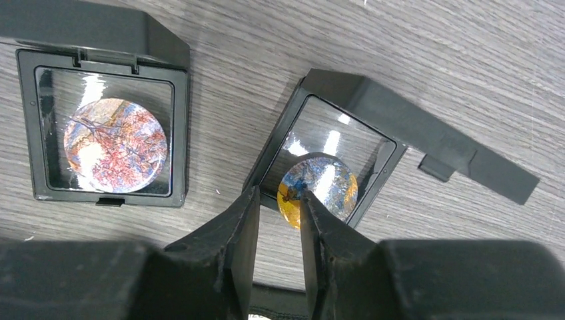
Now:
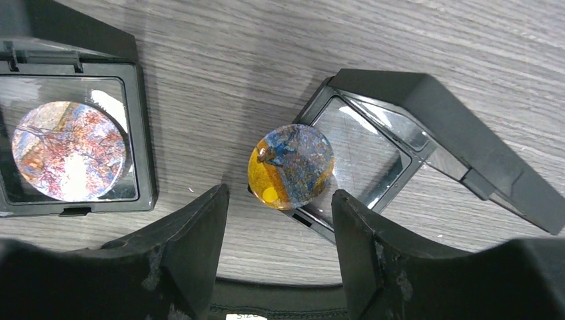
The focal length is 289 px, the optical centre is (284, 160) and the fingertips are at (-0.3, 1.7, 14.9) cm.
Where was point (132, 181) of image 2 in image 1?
[168, 179]
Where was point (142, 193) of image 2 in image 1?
[174, 190]
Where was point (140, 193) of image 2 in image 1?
[173, 191]
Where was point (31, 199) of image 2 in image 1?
[70, 186]
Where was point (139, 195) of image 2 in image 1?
[171, 192]
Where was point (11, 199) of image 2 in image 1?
[52, 184]
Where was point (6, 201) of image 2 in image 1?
[47, 185]
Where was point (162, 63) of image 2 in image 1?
[209, 72]
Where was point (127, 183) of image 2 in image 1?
[163, 180]
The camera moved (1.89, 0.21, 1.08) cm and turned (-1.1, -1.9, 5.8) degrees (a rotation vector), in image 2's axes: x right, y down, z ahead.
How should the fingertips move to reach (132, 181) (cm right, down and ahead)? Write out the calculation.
Same point in image 1: (168, 179)
Lens distortion: small
Corrected for the turn = (168, 179) rotated by (1.1, 1.9, -5.8) degrees = (181, 184)
Parallax in x = 181 - 132 = 49 px
Pixels from centre = 181 - 284 = -103 px
Depth = (focal length * move right - pixels from centre * move ahead) / parallax = (289 * 1.89 - (-103) * 1.08) / 49 = (546.21 - (-111.24)) / 49 = 657.45 / 49 = 13.4 cm
Right of the camera = (x - centre x) * depth / focal length = (132 - 284) * 13.4 / 289 = -7.0 cm
Down from the camera = (y - centre y) * depth / focal length = (181 - 160) * 13.4 / 289 = 1.0 cm
From the fingertips = (right, down, depth) - fingertips = (-7.0, 1.0, 13.4) - (-0.3, 1.7, 14.9) = (-6.7, -0.7, -1.5) cm
Would closing now pinch that exact spot? no
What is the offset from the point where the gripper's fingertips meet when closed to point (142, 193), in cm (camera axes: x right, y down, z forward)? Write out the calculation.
Same point in image 1: (174, 190)
Lens distortion: small
Corrected for the turn = (174, 190) rotated by (1.1, 1.9, -5.8) degrees = (188, 194)
Parallax in x = 188 - 142 = 46 px
Pixels from centre = 188 - 284 = -96 px
Depth = (focal length * move right - pixels from centre * move ahead) / parallax = (289 * 1.89 - (-96) * 1.08) / 46 = (546.21 - (-103.68)) / 46 = 649.89 / 46 = 14.1 cm
Right of the camera = (x - centre x) * depth / focal length = (142 - 284) * 14.1 / 289 = -6.9 cm
Down from the camera = (y - centre y) * depth / focal length = (193 - 160) * 14.1 / 289 = 1.6 cm
From the fingertips = (right, down, depth) - fingertips = (-6.9, 1.6, 14.1) - (-0.3, 1.7, 14.9) = (-6.6, -0.1, -0.8) cm
Would closing now pinch that exact spot? no
